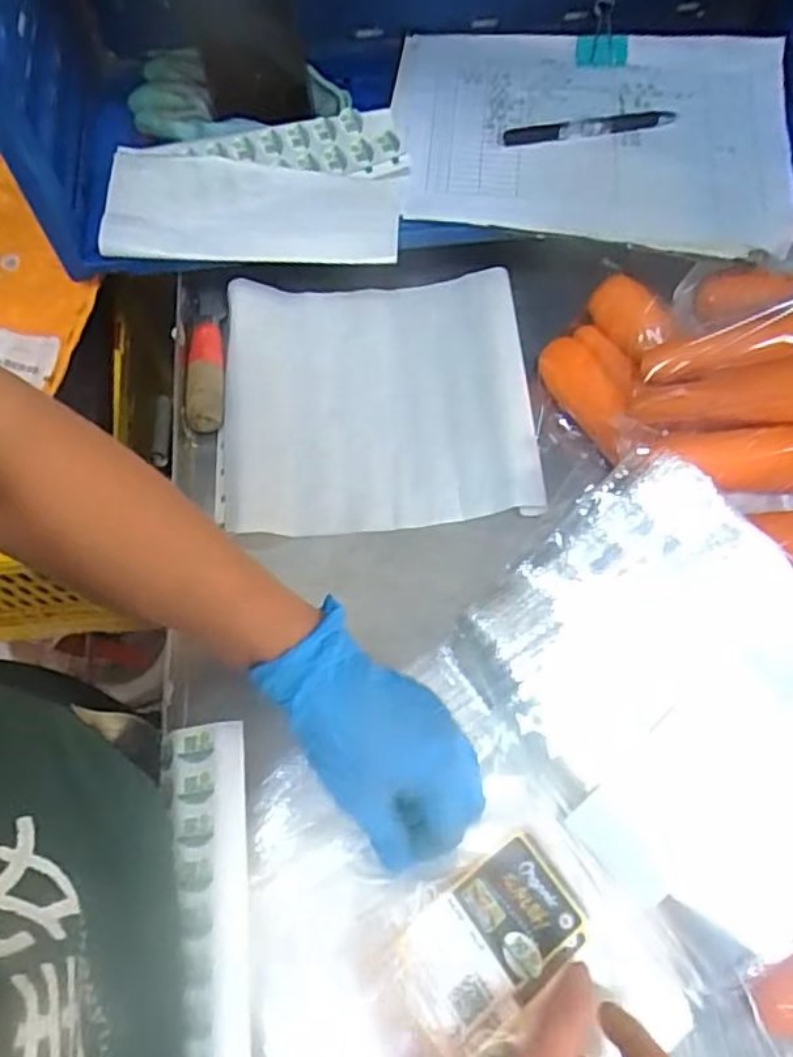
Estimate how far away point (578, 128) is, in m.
0.585
